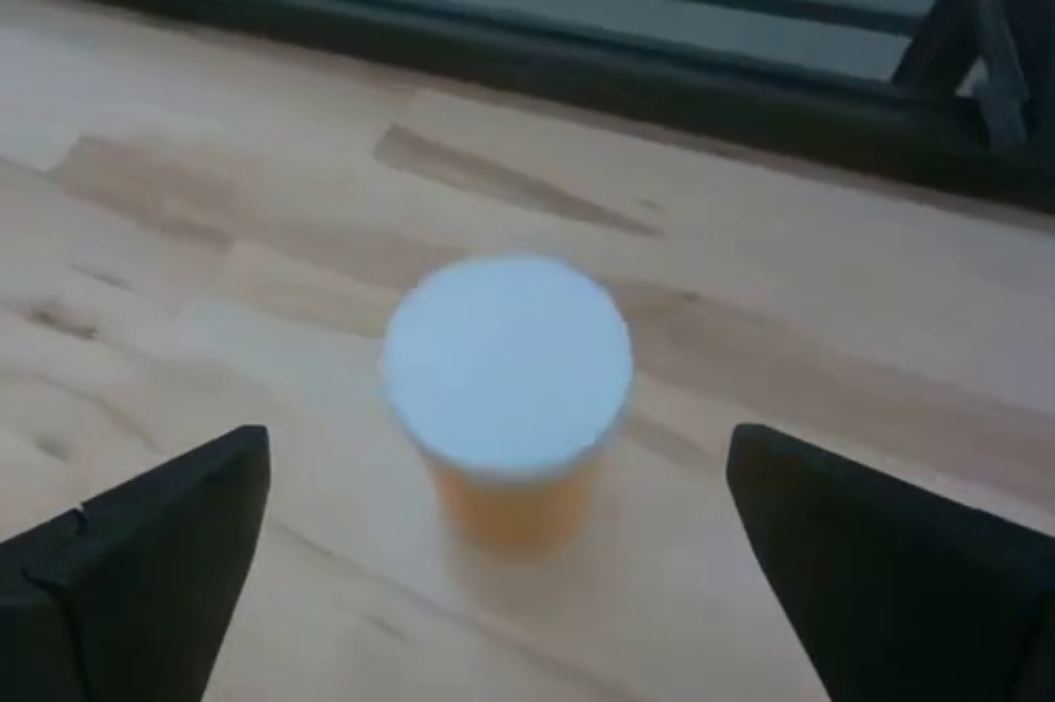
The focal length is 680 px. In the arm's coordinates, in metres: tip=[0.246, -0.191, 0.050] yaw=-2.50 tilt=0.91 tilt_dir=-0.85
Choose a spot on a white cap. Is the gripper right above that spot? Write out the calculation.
White cap: at (506, 343)
Going straight down, the gripper lands at: (503, 458)
Offset right in the picture ≈ 0.001 m
Offset up in the picture ≈ 0.022 m
Picture right, in the arm's axes = (cos(yaw), sin(yaw)) = (cos(-2.50), sin(-2.50)) = (-0.801, -0.598)
Picture up, in the arm's axes = (-sin(yaw), cos(yaw)) = (0.598, -0.801)
Move = offset right × picture right + offset up × picture up = 0.001 × (-0.801, -0.598) + 0.022 × (0.598, -0.801) = (0.012, -0.018) m
Target = tip + move = (0.246, -0.191) + (0.012, -0.018) = (0.258, -0.209) m
Length of the move = √(0.012² + (-0.018)²) = 0.022 m
Lined up (within 0.02 m)? 0.022 ≥ 0.02, so no
